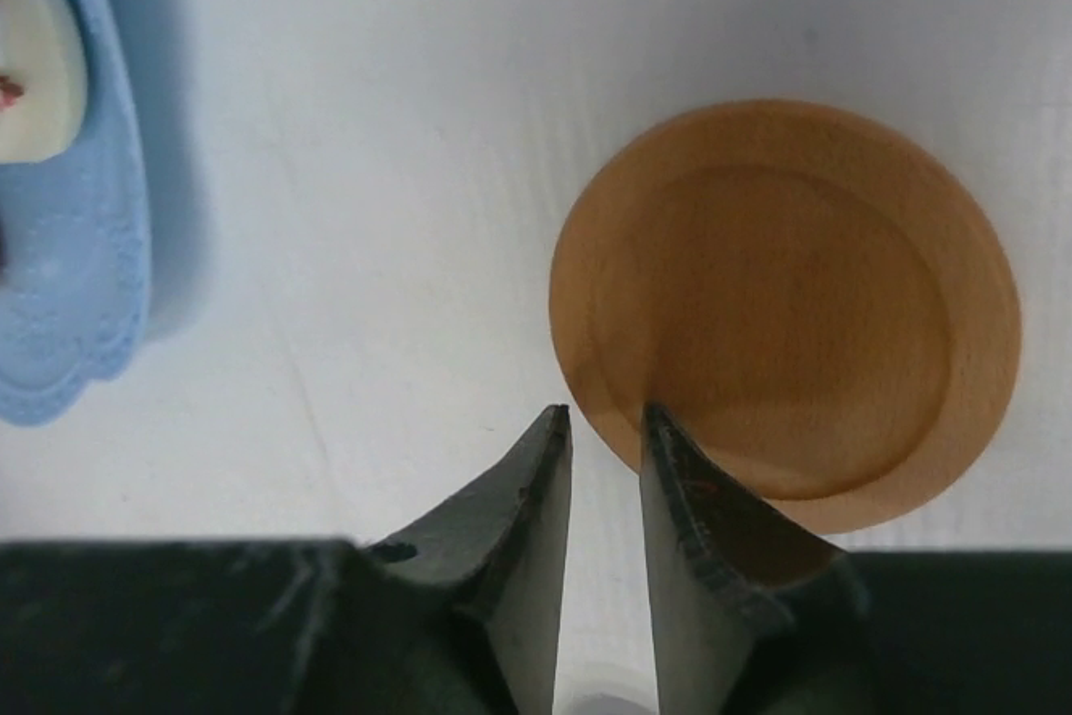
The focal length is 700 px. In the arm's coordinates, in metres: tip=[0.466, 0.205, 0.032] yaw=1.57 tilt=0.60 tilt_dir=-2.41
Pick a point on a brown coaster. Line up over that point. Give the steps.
Brown coaster: pixel (783, 299)
Spot straight below the gripper: (618, 401)
Gap right in the image ~ 0.034 m
Gap up in the image ~ 0.031 m
Image right, in the arm's axes = (cos(yaw), sin(yaw)) = (cos(1.57), sin(1.57)) = (0.001, 1.000)
Image up, in the arm's axes = (-sin(yaw), cos(yaw)) = (-1.000, 0.001)
Move = gap right * image right + gap up * image up = 0.034 * (0.001, 1.000) + 0.031 * (-1.000, 0.001) = (-0.031, 0.034) m
Goal = tip + move = (0.466, 0.205) + (-0.031, 0.034) = (0.435, 0.239) m
Length of the move = sqrt((-0.031)**2 + 0.034**2) = 0.046 m
Lined up to begin with (within 0.02 m)? 0.046 >= 0.02, so no
